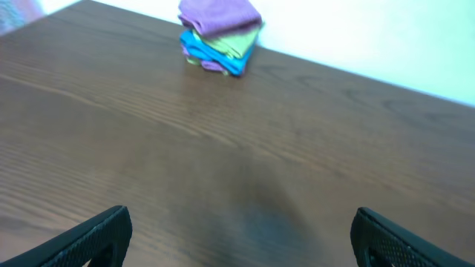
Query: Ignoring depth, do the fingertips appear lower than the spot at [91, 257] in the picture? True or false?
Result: false
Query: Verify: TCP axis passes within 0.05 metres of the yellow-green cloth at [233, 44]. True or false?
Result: true
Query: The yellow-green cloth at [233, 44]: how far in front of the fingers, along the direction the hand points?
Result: 42.4 centimetres
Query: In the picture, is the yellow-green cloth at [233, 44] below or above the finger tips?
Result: above
